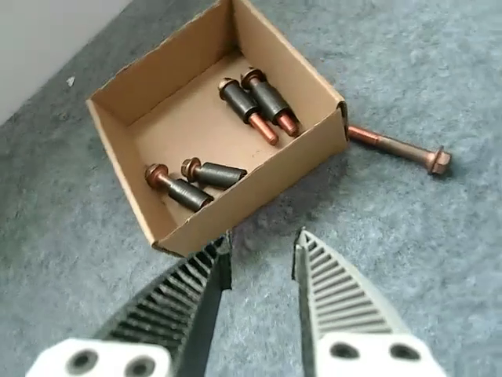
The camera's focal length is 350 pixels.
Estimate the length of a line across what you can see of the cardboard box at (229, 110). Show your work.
Real size ≈ 15.5 cm
Endpoints: (122, 185), (304, 59)
Size in pixels = √((304 - 122)² + (185 - 59)²) = 221 px
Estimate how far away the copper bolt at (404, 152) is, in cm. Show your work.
Real size ≈ 5.7 cm
Endpoints: (364, 143), (449, 162)
Size in pixels = √((449 - 364)² + (162 - 143)²) = 87 px
Distance = focal length × real size / size in pixels = 350 × 5.7 / 87 = 22.9 cm
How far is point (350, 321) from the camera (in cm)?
9.1
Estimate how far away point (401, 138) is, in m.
0.255
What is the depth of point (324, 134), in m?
0.235
